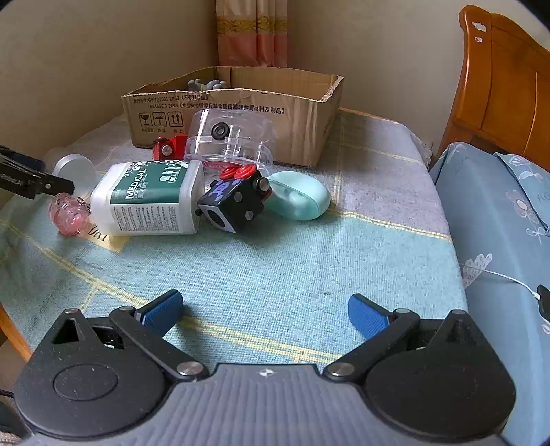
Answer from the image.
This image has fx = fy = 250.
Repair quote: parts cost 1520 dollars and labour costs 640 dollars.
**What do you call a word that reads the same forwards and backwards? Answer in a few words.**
A palindrome

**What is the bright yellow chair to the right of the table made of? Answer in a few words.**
The chair isn't yellow; it's blue and brown.

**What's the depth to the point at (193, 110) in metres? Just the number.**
0.244

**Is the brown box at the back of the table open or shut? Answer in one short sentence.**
The brown box is open at the top.

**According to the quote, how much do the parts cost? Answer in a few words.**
1520 dollars

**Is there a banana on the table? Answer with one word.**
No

